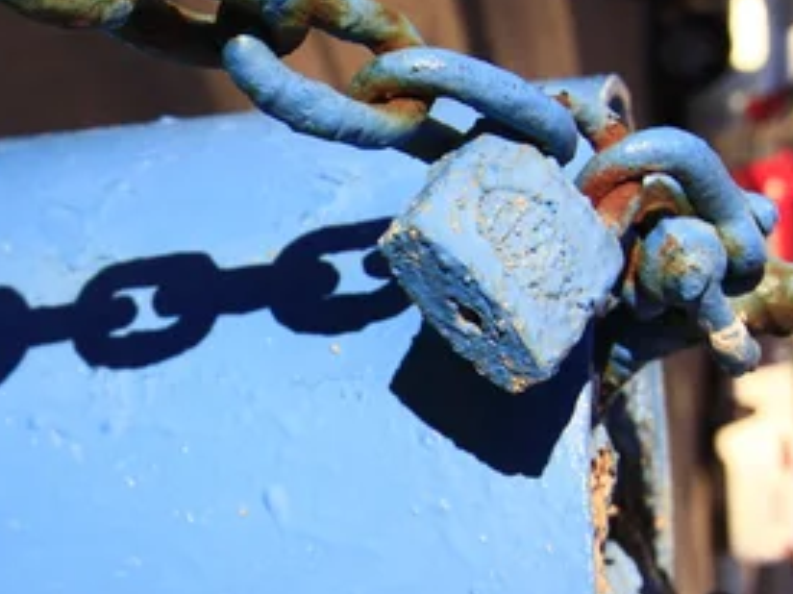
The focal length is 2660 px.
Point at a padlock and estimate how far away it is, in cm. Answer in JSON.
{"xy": [503, 260], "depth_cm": 60.4}
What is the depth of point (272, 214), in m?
0.672
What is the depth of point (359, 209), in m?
0.667
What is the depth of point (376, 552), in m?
0.646
